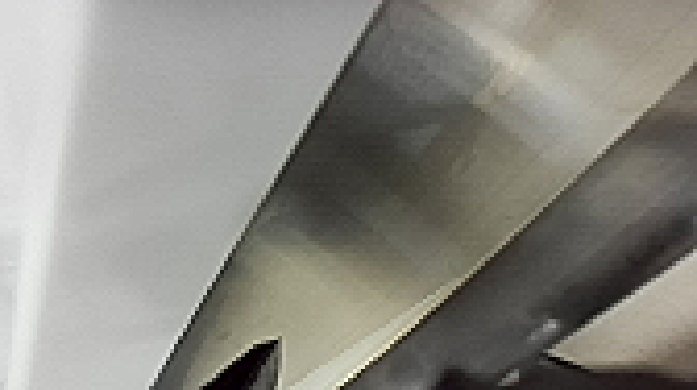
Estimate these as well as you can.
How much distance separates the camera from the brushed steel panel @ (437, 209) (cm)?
Around 13.1 centimetres.
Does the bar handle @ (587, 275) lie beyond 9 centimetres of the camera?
yes
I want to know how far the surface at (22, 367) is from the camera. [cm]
Maybe 10.2 centimetres.
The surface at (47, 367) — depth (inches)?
Its depth is about 4.1 inches.
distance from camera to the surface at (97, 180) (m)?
I'd estimate 0.068 metres.
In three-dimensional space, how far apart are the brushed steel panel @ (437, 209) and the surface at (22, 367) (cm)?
Around 13.1 centimetres.
